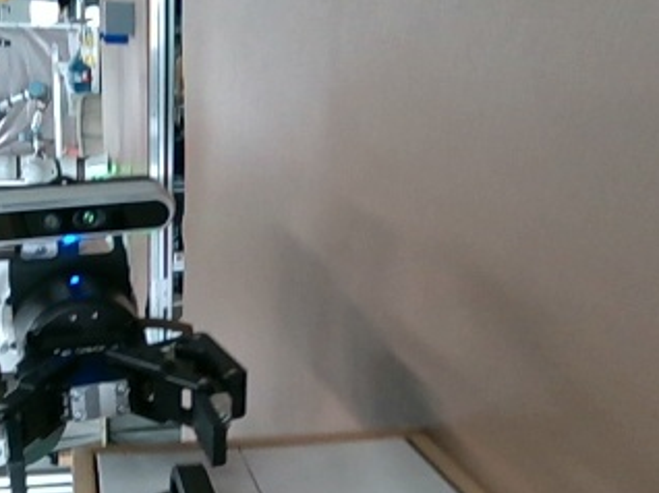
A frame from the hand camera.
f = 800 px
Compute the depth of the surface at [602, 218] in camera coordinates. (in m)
The surface at [602, 218] has a depth from the camera of 0.33 m.
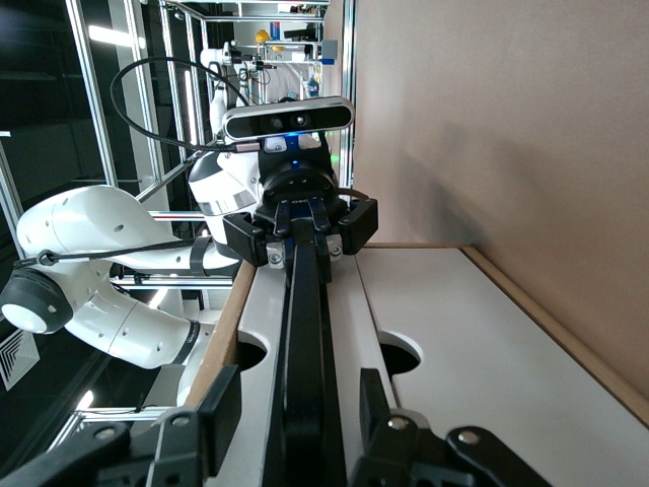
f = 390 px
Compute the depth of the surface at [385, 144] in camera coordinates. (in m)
The surface at [385, 144] has a depth from the camera of 0.76 m.
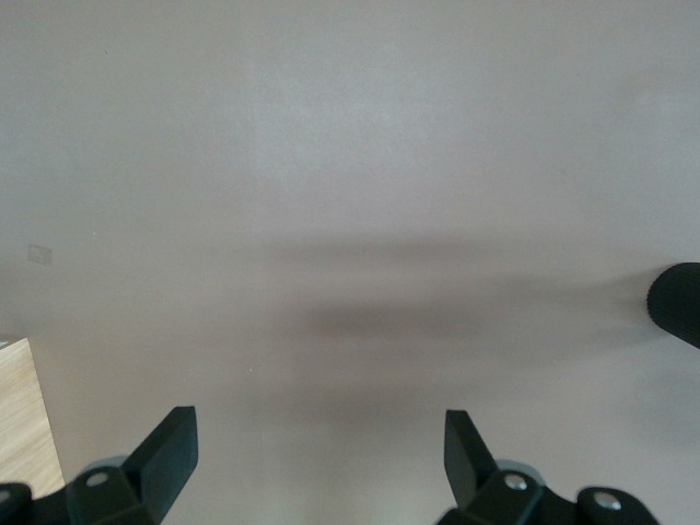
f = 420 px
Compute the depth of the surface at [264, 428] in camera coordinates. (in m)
The surface at [264, 428] has a depth from the camera of 0.58 m.
